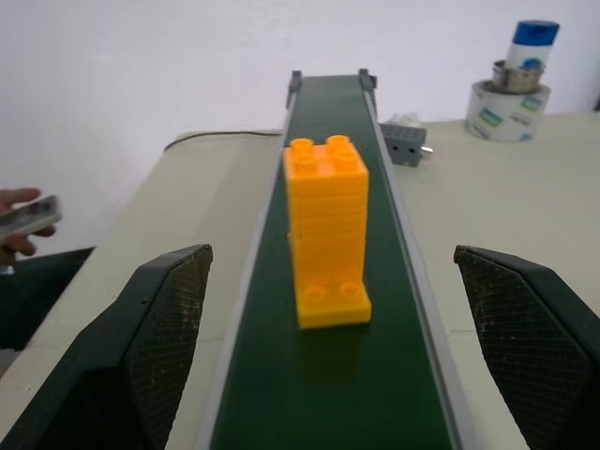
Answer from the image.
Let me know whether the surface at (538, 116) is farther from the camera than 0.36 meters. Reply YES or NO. YES
